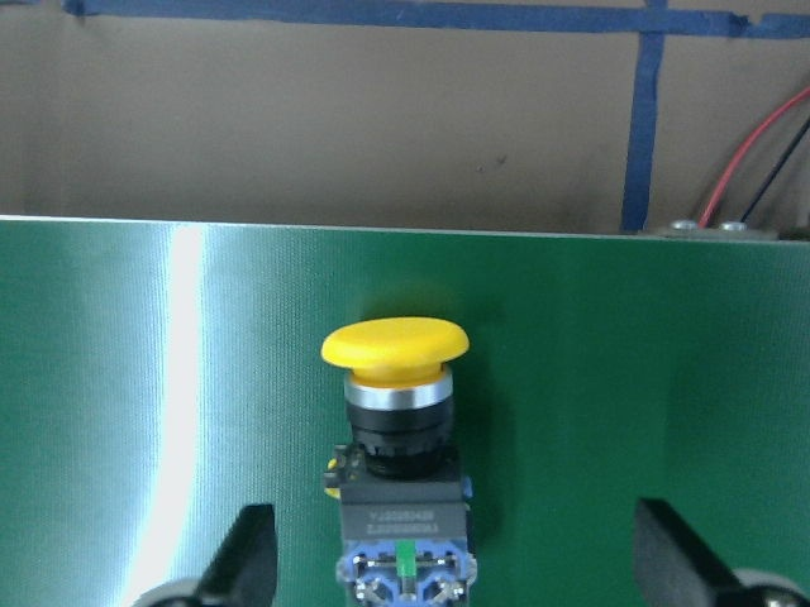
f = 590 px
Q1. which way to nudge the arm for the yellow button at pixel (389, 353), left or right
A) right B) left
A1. B

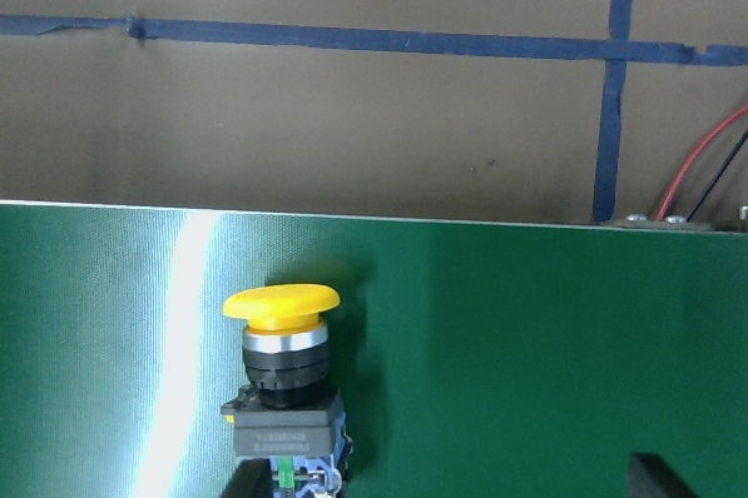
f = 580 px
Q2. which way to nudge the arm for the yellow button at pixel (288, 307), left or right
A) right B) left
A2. B

